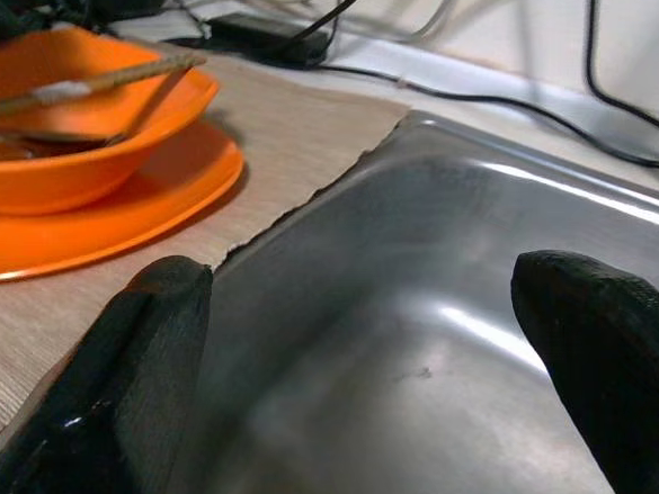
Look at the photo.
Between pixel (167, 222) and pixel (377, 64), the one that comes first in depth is pixel (167, 222).
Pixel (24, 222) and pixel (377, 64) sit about 15.5 in from each other.
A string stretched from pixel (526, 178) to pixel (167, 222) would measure 11.0 in.
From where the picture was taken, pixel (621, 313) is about 2.7 in away.
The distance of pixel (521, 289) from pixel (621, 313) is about 1.3 in.
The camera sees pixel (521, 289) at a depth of 4.0 in.
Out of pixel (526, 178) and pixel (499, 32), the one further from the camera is pixel (499, 32).
